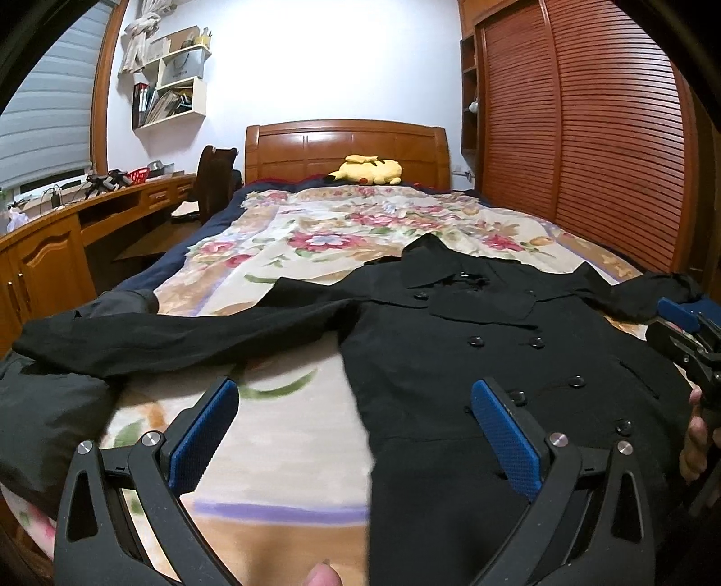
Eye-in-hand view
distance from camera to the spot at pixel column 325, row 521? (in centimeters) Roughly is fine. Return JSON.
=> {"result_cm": 14}
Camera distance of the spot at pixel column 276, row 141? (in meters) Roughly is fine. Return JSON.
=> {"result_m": 1.65}
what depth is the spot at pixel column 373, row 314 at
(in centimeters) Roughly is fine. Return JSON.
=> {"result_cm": 33}
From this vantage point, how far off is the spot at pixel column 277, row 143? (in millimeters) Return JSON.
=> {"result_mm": 1654}
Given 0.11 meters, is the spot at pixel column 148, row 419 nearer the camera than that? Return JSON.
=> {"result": false}
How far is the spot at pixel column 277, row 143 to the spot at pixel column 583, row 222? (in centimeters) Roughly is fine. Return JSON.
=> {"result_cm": 186}
